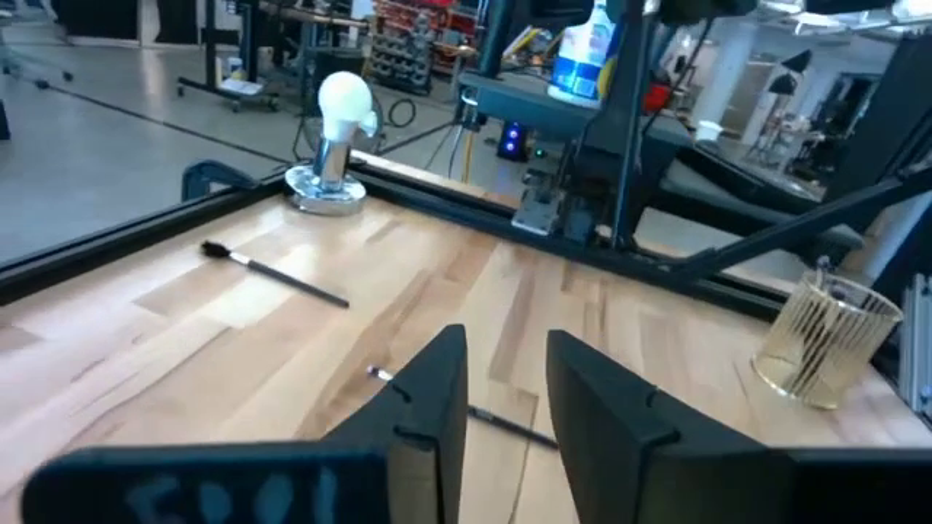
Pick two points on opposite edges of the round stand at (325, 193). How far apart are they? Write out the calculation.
True size ≈ 9.0 cm
Edge pixels: (286, 184), (363, 202)
Size in the image = √((363 - 286)² + (202 - 184)²) = 79 px
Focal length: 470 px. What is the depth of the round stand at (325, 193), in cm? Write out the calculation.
Depth = focal length × true size / size in the image = 470 × 9.0 / 79 = 53.5 cm
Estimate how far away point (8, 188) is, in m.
2.004
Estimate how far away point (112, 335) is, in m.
0.312
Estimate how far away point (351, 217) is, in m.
0.563
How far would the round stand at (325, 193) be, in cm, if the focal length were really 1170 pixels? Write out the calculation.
Depth = focal length × true size / size in the image = 1170 × 9.0 / 79 = 133.3 cm
